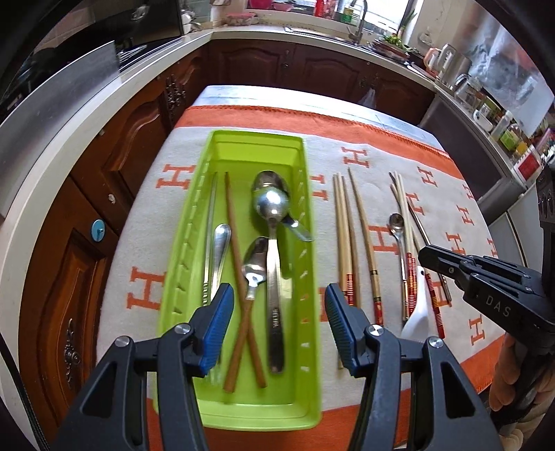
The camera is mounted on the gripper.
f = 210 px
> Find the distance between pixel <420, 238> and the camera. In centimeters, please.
25.6 cm.
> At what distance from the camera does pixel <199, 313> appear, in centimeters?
8.9 cm.
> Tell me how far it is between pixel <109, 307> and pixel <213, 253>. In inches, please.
5.1 in.
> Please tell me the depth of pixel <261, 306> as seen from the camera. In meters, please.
0.186 m.
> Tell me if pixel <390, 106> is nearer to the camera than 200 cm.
Yep.
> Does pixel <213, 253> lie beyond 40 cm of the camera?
Nope.
